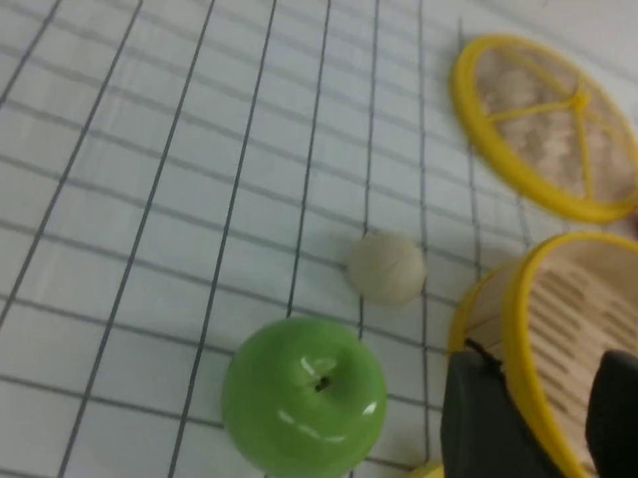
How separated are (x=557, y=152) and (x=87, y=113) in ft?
1.26

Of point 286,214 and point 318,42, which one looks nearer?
point 286,214

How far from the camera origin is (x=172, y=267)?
339 millimetres

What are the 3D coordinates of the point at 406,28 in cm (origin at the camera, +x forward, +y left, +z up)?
(56.8, -8.2, 19.7)

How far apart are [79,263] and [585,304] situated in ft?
1.13

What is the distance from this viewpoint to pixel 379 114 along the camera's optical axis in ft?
1.60

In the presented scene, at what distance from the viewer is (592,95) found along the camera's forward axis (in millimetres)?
588

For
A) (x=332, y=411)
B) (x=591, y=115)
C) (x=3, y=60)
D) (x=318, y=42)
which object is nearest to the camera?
(x=332, y=411)

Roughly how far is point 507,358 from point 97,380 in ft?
0.73

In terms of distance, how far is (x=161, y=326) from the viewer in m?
0.32

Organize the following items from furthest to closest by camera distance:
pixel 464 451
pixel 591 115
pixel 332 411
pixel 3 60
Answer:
pixel 591 115 > pixel 3 60 > pixel 332 411 > pixel 464 451

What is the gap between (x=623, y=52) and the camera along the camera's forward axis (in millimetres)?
705

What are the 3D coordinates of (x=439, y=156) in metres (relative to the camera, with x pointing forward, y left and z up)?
(0.495, -0.099, 0.068)

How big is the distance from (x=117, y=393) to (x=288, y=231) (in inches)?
5.81

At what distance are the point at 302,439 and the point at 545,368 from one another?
20.0 cm

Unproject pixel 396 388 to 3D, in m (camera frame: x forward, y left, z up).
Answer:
(0.364, -0.047, -0.091)

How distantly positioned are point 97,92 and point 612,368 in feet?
1.15

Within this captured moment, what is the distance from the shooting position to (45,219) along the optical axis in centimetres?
32.1

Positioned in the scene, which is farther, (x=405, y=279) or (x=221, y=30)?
(x=221, y=30)

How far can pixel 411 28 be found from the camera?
572mm

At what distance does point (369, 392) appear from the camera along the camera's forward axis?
27.6 centimetres

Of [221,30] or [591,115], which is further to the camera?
[591,115]

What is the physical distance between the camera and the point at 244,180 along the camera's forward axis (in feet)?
1.29
